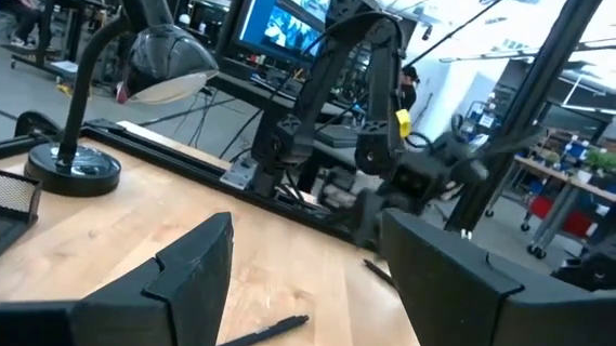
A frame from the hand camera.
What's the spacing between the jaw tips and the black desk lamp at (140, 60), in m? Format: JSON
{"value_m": 0.396}
